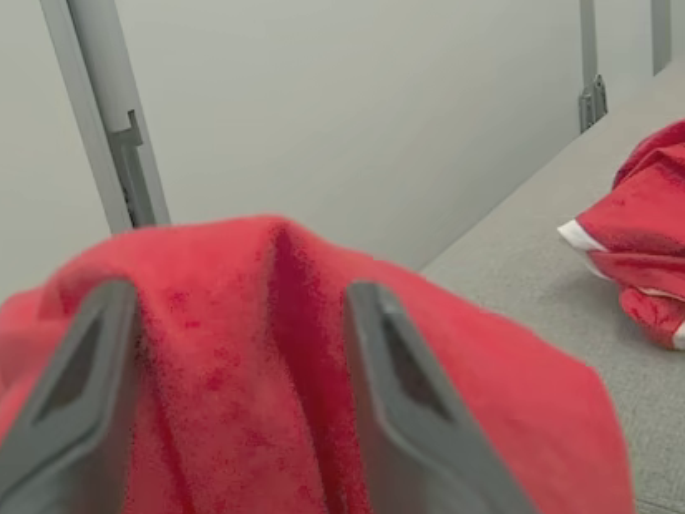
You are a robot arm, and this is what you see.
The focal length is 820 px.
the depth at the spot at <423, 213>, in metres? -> 1.177 metres
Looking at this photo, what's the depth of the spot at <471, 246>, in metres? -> 0.706 metres
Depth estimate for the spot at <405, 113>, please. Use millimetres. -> 1106 millimetres
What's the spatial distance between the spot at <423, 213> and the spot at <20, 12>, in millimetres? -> 677 millimetres
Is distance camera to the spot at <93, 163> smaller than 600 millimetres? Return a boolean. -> false
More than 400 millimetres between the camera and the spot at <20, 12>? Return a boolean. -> true
